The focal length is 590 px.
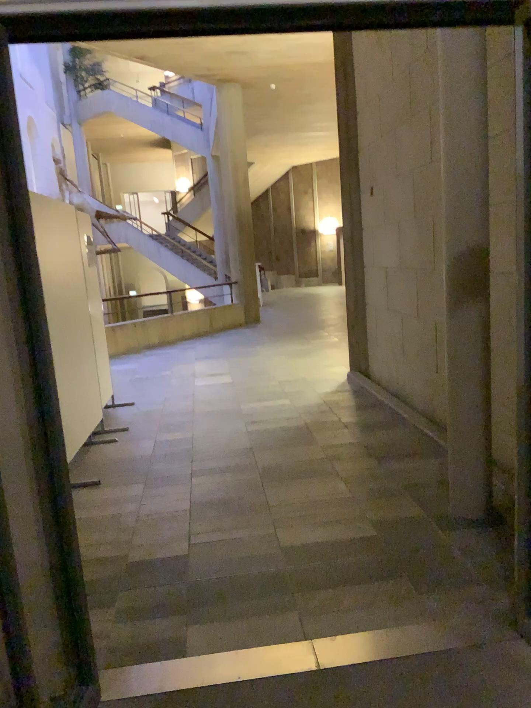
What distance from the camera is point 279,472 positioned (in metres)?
3.88

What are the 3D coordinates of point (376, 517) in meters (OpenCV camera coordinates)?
(0.59, 0.91, 3.13)

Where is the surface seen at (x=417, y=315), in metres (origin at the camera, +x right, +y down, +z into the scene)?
(1.22, -0.25, 4.70)

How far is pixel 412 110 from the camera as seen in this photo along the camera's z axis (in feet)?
15.2

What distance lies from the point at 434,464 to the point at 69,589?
2513mm

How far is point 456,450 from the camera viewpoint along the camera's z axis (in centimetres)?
305

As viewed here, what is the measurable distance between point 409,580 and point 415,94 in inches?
143

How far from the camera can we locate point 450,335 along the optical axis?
291cm

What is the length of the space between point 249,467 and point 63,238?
6.99ft

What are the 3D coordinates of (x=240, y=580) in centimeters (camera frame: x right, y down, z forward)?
(-11, 104, 262)

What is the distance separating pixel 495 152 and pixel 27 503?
2.78m

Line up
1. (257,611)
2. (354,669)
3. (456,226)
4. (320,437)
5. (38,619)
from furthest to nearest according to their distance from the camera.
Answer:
(320,437)
(456,226)
(257,611)
(354,669)
(38,619)

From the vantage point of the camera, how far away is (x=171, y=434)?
16.1 feet

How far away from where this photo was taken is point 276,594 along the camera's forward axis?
2.50 m

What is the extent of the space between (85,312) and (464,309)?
2.87m

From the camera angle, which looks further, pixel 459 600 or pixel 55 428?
pixel 459 600

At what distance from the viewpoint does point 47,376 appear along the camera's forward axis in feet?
6.11

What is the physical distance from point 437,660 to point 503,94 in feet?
8.96

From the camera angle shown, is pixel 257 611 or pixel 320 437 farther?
pixel 320 437

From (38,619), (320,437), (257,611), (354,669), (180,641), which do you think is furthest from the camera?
(320,437)

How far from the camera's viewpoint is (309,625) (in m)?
2.28

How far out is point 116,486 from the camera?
3.85 m
